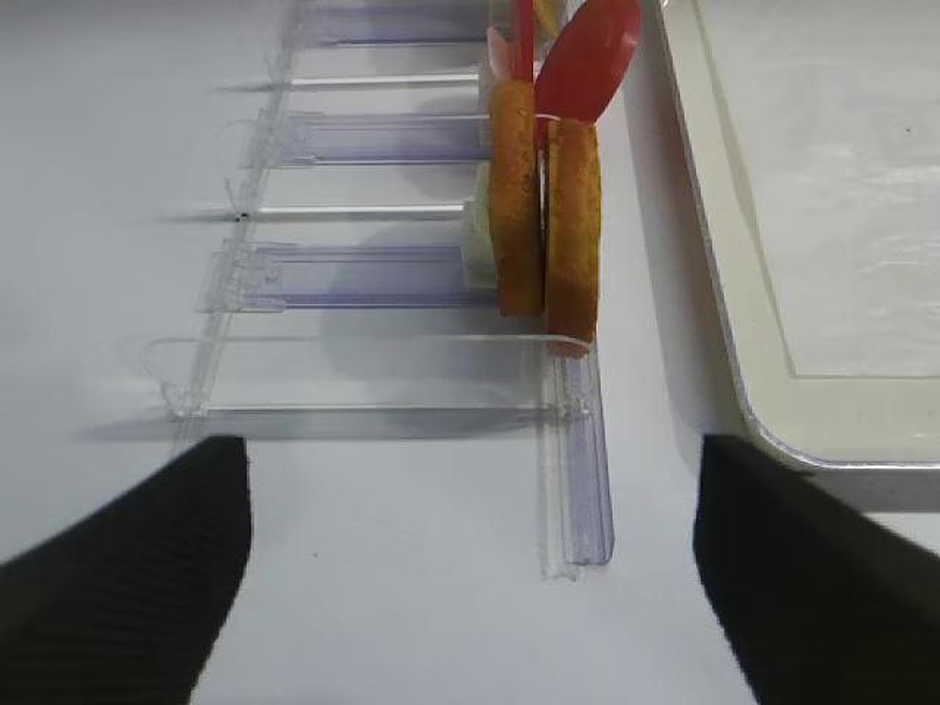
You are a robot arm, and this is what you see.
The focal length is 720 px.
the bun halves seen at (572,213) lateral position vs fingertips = Right 4 centimetres.
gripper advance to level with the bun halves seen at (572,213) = 14 centimetres.
